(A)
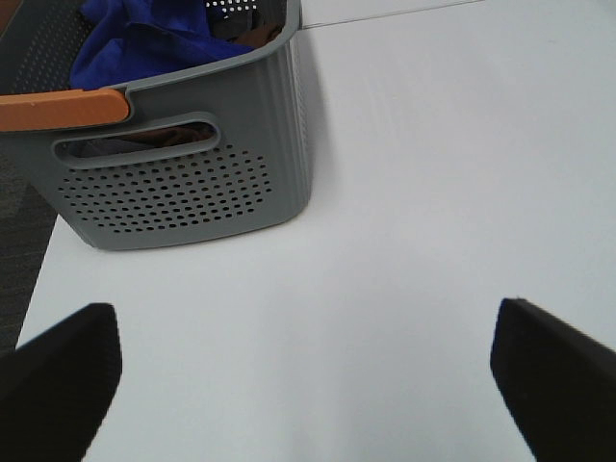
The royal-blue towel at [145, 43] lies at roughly 19.2 inches from the camera.
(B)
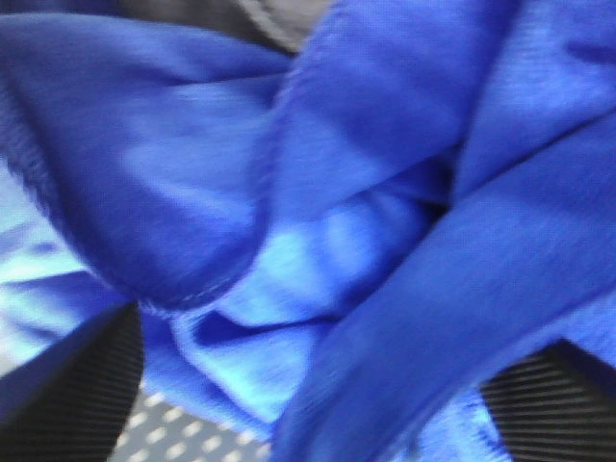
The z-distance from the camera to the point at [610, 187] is 3.6 inches.
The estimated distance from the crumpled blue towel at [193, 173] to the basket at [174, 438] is 4.8 inches.
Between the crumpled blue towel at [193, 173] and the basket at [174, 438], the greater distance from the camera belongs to the basket.
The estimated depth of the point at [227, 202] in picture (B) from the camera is 5.4 inches.
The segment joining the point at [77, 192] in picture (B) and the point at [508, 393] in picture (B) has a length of 4.7 inches.
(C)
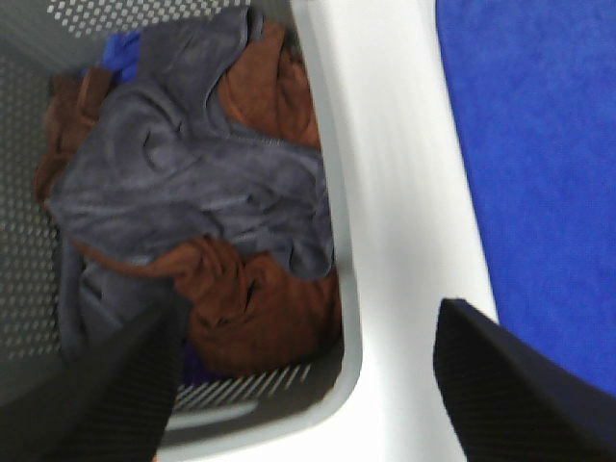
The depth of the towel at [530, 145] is 17.6 inches.
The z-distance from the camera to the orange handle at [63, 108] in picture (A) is 12.1 inches.
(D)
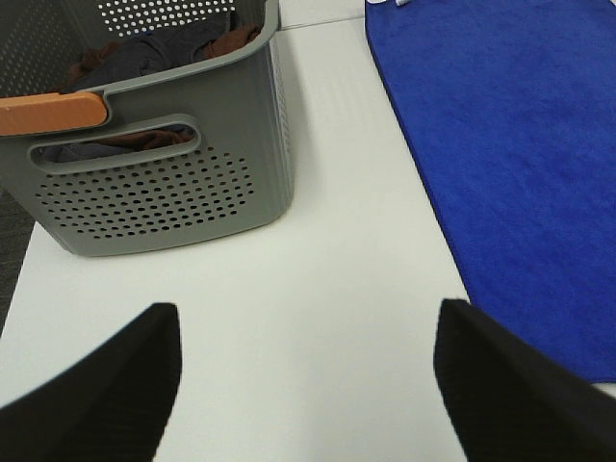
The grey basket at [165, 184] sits 14.9 inches from the camera.
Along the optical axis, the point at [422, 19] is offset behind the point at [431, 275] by 10.2 inches.
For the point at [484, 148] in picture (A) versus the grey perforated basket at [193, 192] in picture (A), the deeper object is the point at [484, 148] in picture (A).
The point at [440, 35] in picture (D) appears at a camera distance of 25.2 inches.
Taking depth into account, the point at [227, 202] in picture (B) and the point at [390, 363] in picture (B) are 2.5 inches apart.
